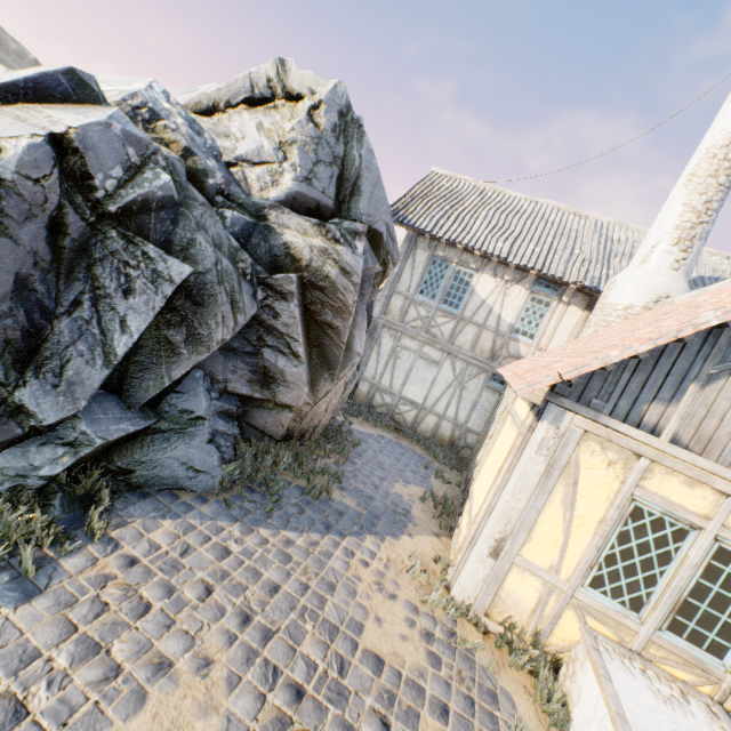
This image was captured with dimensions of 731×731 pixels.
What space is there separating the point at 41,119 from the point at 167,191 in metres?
1.33

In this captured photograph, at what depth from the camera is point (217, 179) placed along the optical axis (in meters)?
5.92

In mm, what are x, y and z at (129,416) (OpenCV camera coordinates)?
(-2967, 639, 4598)

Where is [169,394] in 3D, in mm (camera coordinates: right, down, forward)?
(-2793, 415, 5211)

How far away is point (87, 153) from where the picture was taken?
13.8 ft

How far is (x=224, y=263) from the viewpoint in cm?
541

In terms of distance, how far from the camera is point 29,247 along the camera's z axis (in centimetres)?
377

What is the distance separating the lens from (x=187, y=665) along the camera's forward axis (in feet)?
9.73

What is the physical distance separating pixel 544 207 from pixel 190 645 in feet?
47.1

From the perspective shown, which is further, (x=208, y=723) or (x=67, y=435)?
(x=67, y=435)

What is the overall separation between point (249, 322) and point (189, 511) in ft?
10.1

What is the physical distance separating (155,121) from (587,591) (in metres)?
8.82

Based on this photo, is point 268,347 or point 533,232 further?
point 533,232

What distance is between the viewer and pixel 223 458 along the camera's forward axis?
5.54 metres

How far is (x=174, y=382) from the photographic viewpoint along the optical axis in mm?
5266

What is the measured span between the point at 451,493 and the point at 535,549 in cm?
397

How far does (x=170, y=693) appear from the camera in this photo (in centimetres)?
274

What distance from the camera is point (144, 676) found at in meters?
2.77

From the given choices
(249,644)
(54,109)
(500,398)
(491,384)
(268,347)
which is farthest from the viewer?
(491,384)

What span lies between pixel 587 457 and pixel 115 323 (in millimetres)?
5779

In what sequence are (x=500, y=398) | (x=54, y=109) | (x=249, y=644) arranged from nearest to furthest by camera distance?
(x=249, y=644)
(x=54, y=109)
(x=500, y=398)

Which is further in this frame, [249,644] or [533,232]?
[533,232]

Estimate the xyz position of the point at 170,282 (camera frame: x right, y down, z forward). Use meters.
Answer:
(-2.44, -1.04, 4.57)
